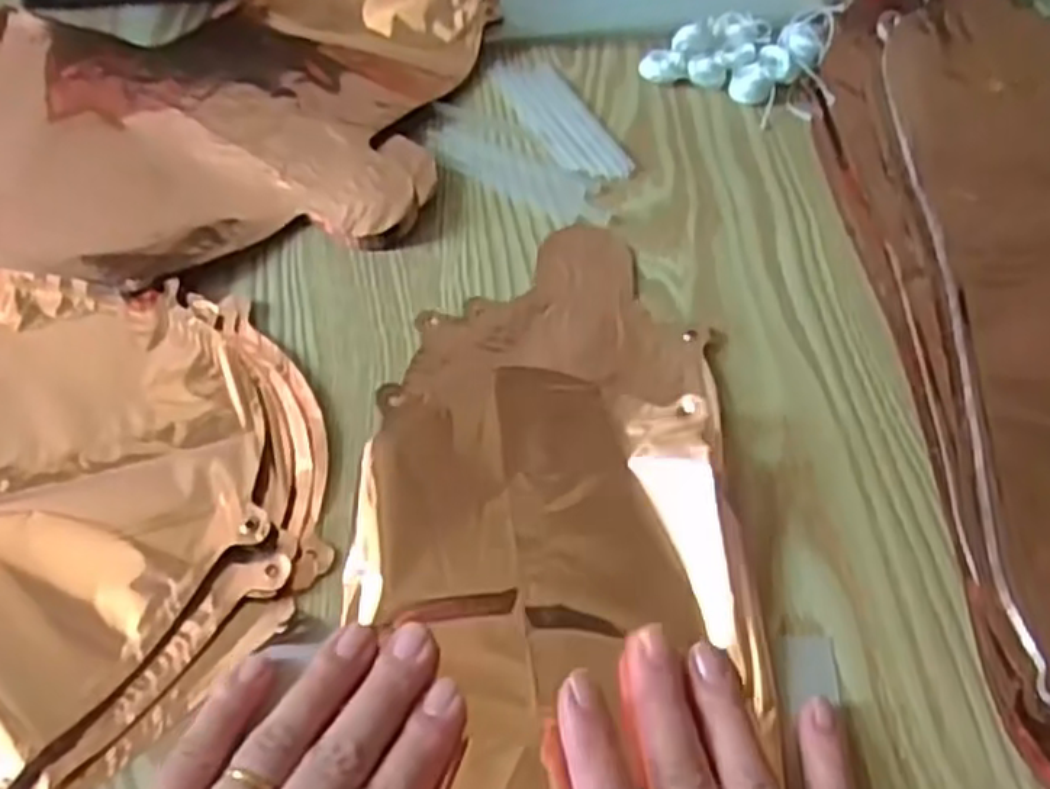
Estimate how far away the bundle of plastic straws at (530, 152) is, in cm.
44.5
